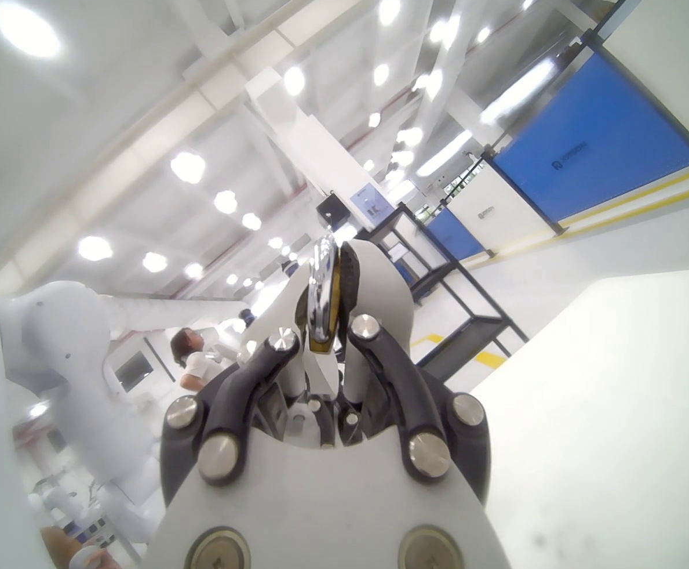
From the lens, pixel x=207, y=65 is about 226.6 centimeters away.
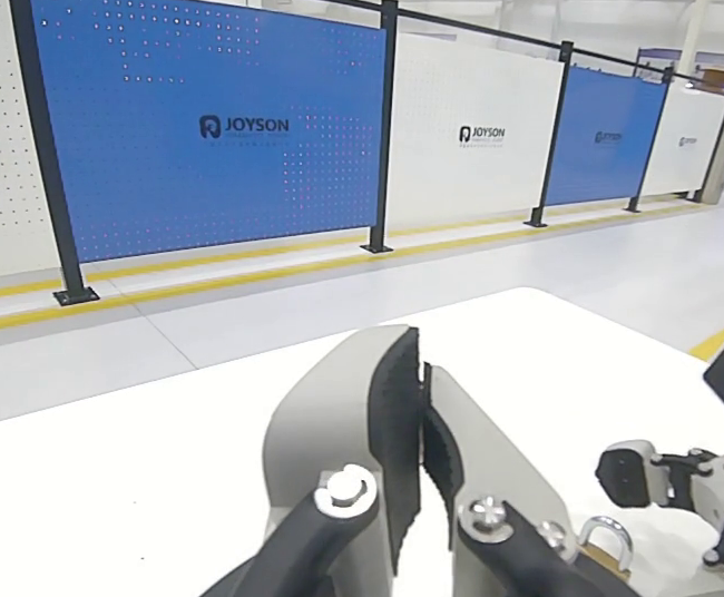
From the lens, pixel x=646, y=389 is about 59.3 centimeters away.
